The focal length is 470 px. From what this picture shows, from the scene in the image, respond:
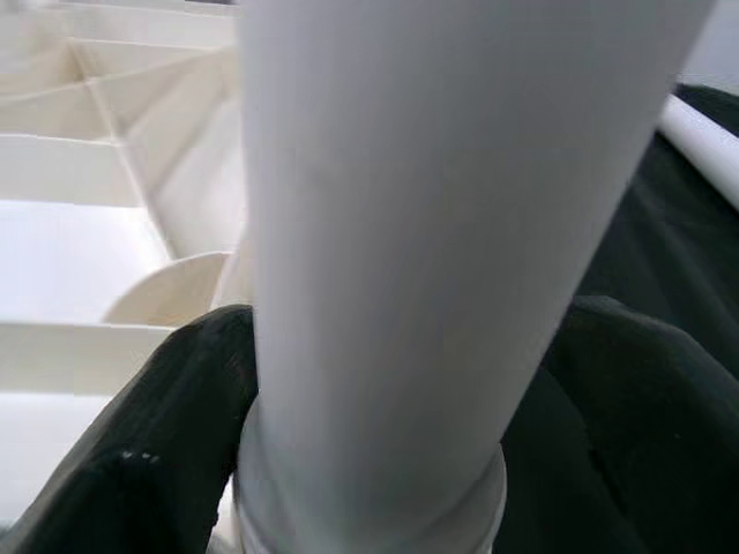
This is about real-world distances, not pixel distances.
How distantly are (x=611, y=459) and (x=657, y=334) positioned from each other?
0.065ft

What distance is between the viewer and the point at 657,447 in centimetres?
6.3

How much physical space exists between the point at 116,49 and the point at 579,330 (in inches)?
14.70

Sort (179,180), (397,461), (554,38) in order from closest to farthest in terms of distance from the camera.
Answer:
(554,38), (397,461), (179,180)

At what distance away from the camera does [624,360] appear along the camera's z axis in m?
0.07

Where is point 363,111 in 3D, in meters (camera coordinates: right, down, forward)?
(-0.001, -0.014, 0.040)

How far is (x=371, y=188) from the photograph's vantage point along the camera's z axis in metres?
0.04

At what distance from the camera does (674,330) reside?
0.07m

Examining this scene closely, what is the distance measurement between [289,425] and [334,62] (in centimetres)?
4.3

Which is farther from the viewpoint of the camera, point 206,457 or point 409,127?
point 206,457

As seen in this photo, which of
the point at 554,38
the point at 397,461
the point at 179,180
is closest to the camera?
the point at 554,38

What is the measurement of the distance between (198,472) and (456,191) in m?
0.05

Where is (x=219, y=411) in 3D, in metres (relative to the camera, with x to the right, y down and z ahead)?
(-0.022, 0.020, 0.068)

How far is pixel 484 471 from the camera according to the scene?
70 millimetres

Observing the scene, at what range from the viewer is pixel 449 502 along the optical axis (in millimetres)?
65

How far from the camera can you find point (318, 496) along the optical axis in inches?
2.39

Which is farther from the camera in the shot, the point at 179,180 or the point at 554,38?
the point at 179,180

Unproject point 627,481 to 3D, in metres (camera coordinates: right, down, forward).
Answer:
(0.037, 0.030, 0.066)

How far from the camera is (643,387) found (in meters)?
0.07

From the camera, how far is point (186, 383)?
64mm

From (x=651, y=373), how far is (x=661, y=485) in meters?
0.01

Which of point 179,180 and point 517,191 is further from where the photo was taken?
point 179,180
